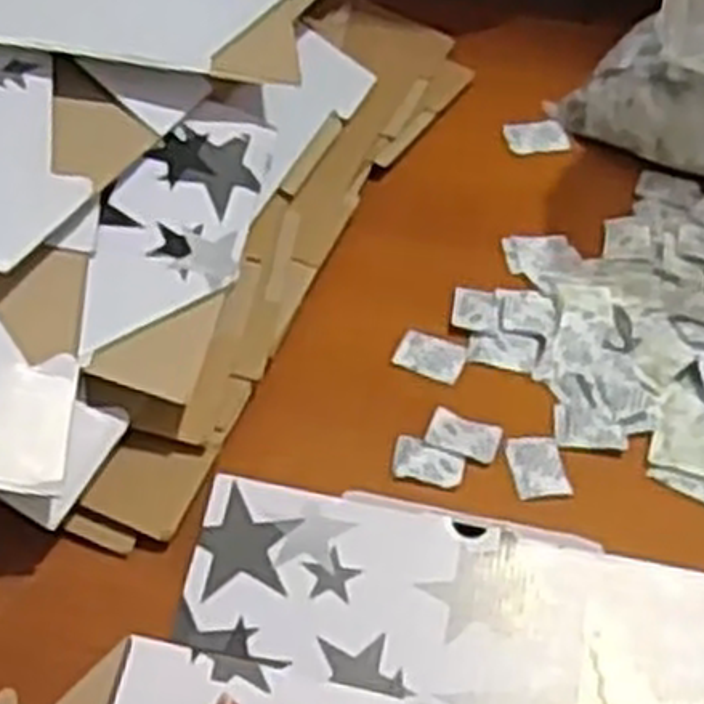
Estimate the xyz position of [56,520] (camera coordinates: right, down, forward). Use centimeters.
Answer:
(-15.6, 8.9, 63.5)

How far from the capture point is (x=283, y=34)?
0.752 metres

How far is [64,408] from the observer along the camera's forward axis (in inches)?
24.55

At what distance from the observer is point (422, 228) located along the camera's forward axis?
81.9 centimetres

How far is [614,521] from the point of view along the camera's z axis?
2.262ft

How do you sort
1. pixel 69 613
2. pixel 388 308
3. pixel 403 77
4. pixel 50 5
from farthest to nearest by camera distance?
1. pixel 403 77
2. pixel 388 308
3. pixel 50 5
4. pixel 69 613

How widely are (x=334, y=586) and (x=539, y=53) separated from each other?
19.11 inches

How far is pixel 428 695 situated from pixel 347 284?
10.49 inches

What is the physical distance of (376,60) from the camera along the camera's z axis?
89.8 cm

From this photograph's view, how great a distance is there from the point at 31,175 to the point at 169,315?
10.9 centimetres

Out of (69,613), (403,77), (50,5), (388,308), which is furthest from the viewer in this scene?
(403,77)

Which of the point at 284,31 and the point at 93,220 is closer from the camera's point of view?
the point at 93,220

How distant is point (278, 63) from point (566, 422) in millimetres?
273

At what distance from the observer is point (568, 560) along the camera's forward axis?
66.0 centimetres

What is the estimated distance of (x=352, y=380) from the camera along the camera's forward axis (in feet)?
2.402

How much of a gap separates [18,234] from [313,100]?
10.71 inches

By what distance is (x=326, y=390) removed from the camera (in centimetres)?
72.5

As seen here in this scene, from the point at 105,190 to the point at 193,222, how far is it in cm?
5.4

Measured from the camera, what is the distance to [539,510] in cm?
69.0

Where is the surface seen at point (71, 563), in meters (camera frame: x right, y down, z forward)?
(-0.151, 0.114, 0.645)

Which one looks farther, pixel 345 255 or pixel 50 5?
pixel 345 255

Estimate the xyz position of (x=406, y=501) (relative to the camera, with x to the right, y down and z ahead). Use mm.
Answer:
(29, 82, 681)

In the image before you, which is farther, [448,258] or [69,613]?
[448,258]
